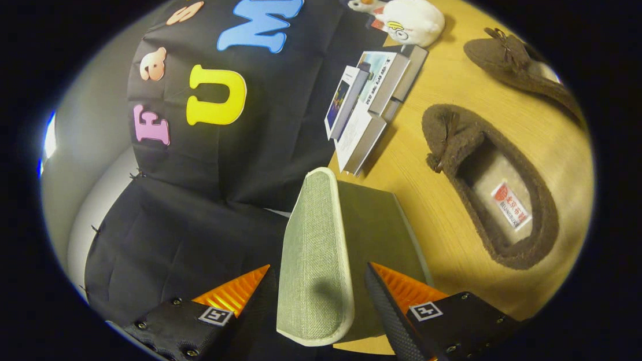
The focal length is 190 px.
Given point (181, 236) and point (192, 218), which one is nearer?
point (181, 236)

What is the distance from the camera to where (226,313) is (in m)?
0.057

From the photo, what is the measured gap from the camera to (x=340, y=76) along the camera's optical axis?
646 millimetres

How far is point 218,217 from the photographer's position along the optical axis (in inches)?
35.01

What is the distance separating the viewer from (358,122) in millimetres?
412

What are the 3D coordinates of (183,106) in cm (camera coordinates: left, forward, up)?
(66.2, 67.2, 42.7)

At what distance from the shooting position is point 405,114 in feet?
1.135

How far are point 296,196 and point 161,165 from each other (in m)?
0.913

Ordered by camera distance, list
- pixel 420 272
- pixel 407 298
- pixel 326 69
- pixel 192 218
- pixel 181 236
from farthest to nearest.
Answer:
pixel 192 218, pixel 181 236, pixel 326 69, pixel 420 272, pixel 407 298

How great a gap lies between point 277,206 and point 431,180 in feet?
3.206

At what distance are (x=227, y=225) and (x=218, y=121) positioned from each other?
23.55 inches

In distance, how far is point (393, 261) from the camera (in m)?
0.213

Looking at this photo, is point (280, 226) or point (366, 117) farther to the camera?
point (280, 226)

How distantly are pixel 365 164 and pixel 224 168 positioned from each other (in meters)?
0.773

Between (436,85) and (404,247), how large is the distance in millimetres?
325

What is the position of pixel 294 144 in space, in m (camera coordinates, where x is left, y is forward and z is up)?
(0.121, 0.859, 0.190)

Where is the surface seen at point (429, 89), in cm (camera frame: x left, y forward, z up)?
(-20.3, 27.6, 20.1)

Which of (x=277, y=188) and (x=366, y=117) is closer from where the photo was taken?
(x=366, y=117)

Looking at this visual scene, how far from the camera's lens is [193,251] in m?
0.680

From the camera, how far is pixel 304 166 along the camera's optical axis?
937mm

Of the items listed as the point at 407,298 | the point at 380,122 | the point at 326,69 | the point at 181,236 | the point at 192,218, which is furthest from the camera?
the point at 192,218

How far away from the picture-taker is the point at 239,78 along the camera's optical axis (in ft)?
2.060

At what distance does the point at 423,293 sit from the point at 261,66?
849 mm
